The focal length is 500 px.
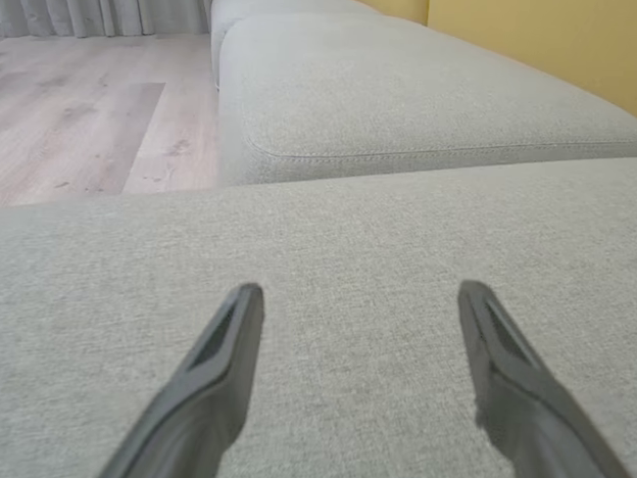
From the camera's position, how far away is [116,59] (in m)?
2.62

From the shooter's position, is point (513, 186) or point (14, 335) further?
point (513, 186)

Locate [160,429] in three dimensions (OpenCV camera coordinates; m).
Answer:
(-0.021, 0.026, 0.069)

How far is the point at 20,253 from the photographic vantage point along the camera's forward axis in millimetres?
270

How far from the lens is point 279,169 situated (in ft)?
1.77

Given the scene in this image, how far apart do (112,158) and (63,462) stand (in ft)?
4.62

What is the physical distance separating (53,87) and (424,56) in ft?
6.10

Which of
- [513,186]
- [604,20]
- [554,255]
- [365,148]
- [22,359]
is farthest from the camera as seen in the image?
[604,20]

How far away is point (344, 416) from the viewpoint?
167 millimetres

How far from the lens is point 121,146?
60.19 inches

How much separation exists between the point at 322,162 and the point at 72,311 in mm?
351

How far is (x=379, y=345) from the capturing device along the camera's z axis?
0.20 meters

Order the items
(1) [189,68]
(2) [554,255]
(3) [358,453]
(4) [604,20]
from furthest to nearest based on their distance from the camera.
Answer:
(1) [189,68], (4) [604,20], (2) [554,255], (3) [358,453]

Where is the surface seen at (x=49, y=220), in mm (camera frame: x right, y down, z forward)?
(-161, -11, 313)

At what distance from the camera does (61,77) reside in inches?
89.94

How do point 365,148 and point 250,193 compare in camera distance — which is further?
point 365,148

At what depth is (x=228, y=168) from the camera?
0.62 m

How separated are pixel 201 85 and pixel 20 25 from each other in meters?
1.84

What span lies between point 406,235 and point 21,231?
221 mm

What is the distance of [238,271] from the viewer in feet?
0.80

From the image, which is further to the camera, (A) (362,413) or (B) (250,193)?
(B) (250,193)

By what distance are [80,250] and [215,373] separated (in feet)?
0.73

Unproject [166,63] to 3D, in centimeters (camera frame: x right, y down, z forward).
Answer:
(-74.1, -86.4, 255.0)
